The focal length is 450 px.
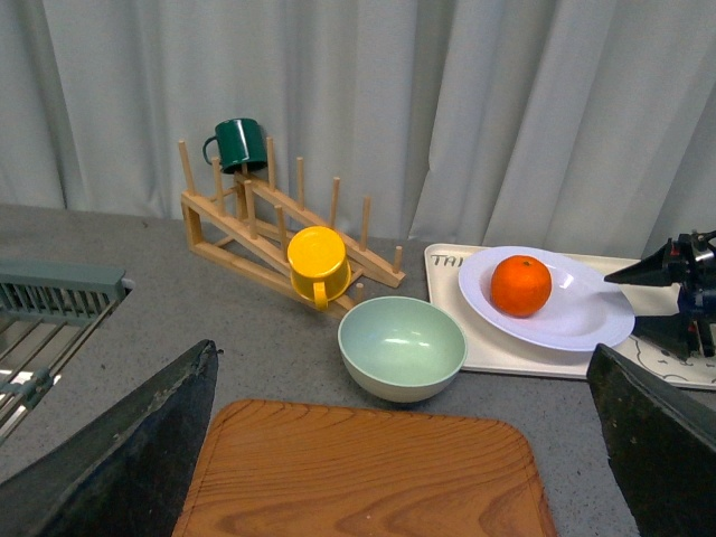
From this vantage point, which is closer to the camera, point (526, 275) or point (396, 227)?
point (526, 275)

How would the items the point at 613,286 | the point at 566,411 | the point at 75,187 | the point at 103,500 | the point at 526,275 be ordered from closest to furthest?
the point at 103,500 → the point at 566,411 → the point at 526,275 → the point at 613,286 → the point at 75,187

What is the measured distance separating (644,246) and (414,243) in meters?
0.387

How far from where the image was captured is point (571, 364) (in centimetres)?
53.3

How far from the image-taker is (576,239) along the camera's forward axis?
2.444 feet

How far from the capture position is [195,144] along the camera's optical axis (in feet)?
2.360

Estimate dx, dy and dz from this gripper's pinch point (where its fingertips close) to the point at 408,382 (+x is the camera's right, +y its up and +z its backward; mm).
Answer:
(46, -98, -385)

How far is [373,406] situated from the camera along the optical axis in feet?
1.514

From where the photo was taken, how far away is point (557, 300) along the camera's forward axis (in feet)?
2.115

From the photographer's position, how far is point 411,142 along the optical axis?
2.254 feet

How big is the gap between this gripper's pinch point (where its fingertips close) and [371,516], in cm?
31.4

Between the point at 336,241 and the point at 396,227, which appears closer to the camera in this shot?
the point at 336,241

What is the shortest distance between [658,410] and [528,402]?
17.43 inches

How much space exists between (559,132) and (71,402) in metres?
0.698

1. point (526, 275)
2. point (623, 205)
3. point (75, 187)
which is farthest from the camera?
point (75, 187)

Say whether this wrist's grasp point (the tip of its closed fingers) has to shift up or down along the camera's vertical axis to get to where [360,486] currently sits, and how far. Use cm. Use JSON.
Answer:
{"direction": "down", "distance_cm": 16.2}

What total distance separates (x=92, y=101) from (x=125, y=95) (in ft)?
0.170

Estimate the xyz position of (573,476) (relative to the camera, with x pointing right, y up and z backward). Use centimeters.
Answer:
(19.7, -18.4, -40.4)

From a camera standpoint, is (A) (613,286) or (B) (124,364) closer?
(B) (124,364)

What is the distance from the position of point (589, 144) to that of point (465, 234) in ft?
0.747

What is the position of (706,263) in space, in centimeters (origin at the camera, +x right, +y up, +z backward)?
(38.0, 1.3, -48.1)

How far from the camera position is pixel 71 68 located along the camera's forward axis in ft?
2.116

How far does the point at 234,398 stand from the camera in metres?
0.462

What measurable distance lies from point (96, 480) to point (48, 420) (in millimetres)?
470

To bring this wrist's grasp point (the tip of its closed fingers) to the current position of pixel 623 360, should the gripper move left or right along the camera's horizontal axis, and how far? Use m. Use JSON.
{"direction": "right", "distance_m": 0.044}

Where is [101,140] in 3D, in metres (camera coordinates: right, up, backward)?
(-0.411, 0.216, -0.710)

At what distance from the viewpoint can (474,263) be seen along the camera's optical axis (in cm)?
66.3
